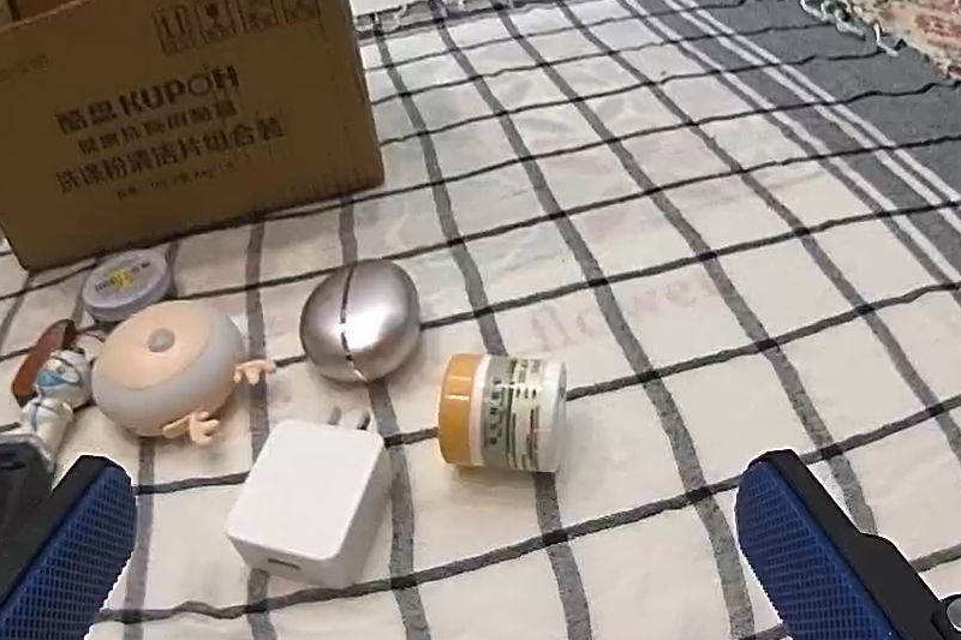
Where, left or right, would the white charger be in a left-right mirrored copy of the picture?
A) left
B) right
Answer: B) right
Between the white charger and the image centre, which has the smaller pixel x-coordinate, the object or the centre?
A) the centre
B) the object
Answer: B) the object
